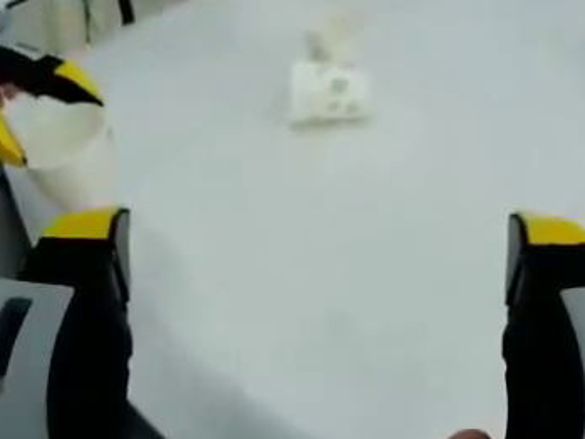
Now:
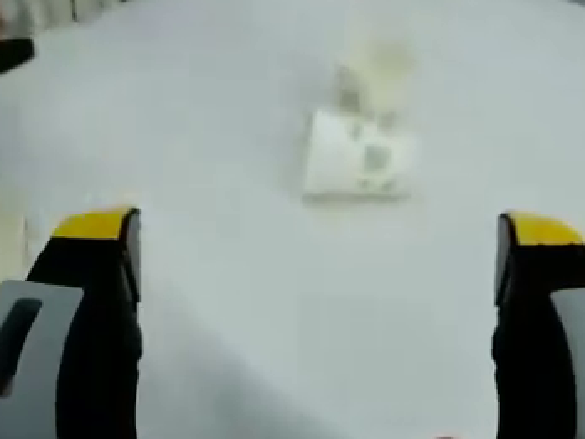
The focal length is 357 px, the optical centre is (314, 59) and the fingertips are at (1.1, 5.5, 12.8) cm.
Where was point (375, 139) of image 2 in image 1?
[337, 74]
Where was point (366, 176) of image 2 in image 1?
[333, 99]
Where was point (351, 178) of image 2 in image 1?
[322, 104]
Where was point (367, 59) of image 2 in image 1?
[328, 24]
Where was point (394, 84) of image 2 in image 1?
[349, 40]
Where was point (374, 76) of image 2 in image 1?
[333, 34]
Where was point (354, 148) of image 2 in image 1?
[322, 83]
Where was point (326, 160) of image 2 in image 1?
[302, 96]
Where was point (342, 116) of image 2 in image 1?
[312, 64]
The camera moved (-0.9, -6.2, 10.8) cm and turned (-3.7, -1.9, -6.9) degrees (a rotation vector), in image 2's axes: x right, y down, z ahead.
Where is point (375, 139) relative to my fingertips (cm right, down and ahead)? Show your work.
Same point in image 1: (337, 74)
Lens distortion: small
Corrected for the turn = (337, 74) rotated by (3.7, 1.9, 6.9) degrees = (348, 54)
Shift in y = 54 - 139 = -85 px
Pixels from centre = 54 - 59 = -5 px
Depth = (focal length * move down - pixels from centre * move ahead) / shift = (357 * (-6.2) - (-5) * 10.8) / (-85) = (-2213.4 - (-54)) / (-85) = -2159.4 / (-85) = 25.4 cm
Right of the camera ≈ 4.5 cm
Down from the camera ≈ 5.9 cm
From the fingertips = (right, down, depth) - fingertips = (4.5, 5.9, 25.4) - (1.1, 5.5, 12.8) = (3.4, 0.4, 12.6) cm
Would the fingertips close on that exact spot? no
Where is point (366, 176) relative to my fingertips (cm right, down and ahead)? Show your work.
Same point in image 1: (333, 99)
Lens distortion: small
Corrected for the turn = (333, 99) rotated by (3.7, 1.9, 6.9) degrees = (341, 79)
Shift in y = 79 - 176 = -97 px
Pixels from centre = 79 - 59 = 20 px
Depth = (focal length * move down - pixels from centre * move ahead) / shift = (357 * (-6.2) - 20 * 10.8) / (-97) = (-2213.4 - 216) / (-97) = -2429.4 / (-97) = 25.0 cm
Right of the camera ≈ 3.8 cm
Down from the camera ≈ 8.7 cm
From the fingertips = (right, down, depth) - fingertips = (3.8, 8.7, 25.0) - (1.1, 5.5, 12.8) = (2.7, 3.2, 12.2) cm
Would the fingertips close on that exact spot? no
